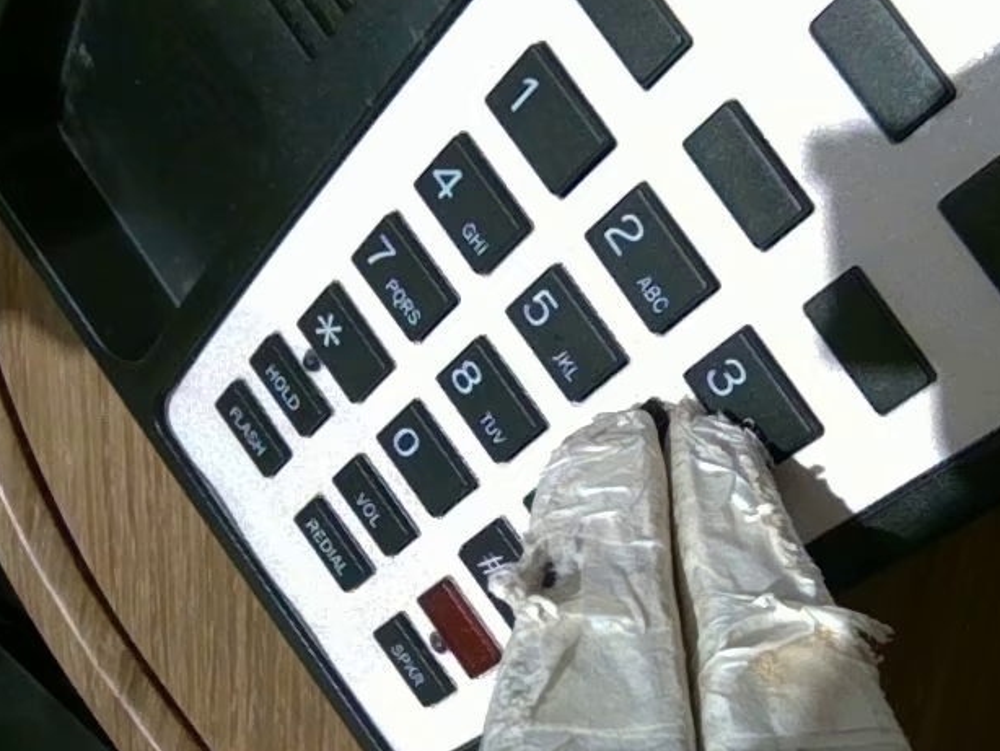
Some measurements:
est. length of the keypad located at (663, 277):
1.4 centimeters.
